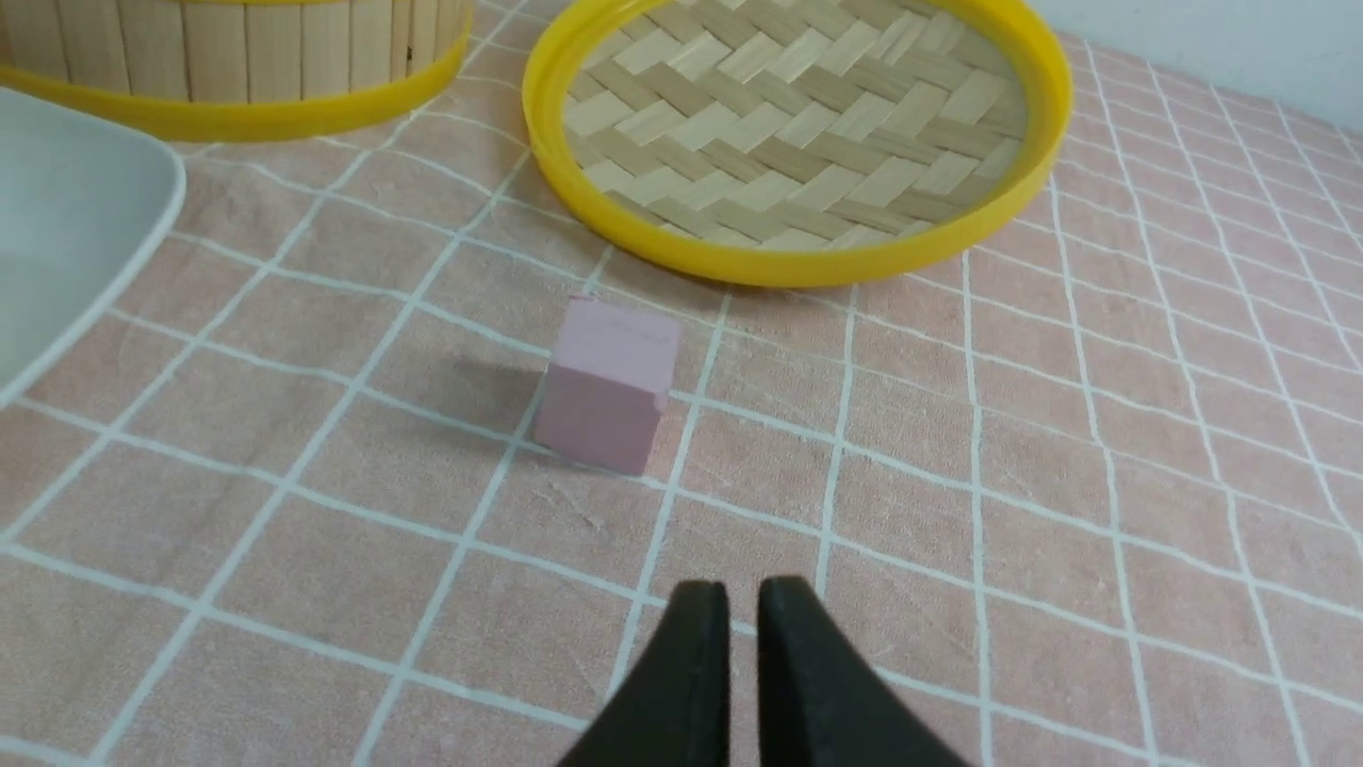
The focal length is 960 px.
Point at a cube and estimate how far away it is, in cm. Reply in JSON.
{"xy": [608, 379], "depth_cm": 26.1}
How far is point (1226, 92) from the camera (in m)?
0.674
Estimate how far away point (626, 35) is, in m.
0.445
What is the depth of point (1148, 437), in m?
0.360
